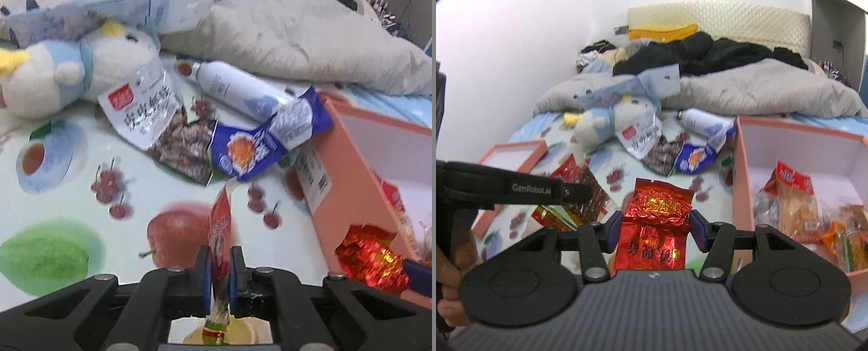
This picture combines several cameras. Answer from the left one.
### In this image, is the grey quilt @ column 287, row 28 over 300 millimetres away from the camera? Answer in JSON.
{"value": true}

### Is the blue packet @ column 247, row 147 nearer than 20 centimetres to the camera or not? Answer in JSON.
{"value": false}

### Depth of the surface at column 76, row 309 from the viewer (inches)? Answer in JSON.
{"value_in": 2.9}

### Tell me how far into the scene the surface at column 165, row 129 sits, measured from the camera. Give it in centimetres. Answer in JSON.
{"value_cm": 41.7}

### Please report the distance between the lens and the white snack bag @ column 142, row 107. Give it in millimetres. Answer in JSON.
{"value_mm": 425}

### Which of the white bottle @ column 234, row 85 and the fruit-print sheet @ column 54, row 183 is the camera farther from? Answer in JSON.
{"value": "white bottle"}

